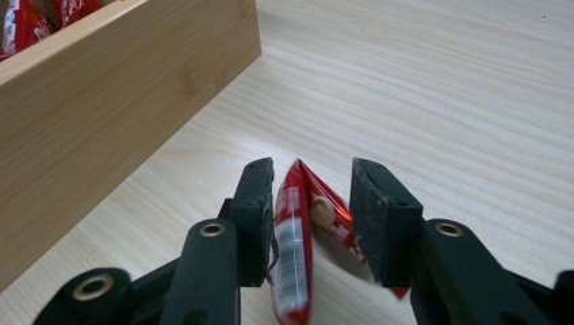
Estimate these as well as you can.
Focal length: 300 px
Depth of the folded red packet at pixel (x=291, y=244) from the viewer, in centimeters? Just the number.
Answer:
9.3
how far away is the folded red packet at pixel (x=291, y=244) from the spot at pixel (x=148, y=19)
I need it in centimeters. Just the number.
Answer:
12.1
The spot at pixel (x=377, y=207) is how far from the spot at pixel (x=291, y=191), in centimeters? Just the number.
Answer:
4.2
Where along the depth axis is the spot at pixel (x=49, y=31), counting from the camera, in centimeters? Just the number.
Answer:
14.0
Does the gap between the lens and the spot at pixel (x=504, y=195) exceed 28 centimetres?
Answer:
nope
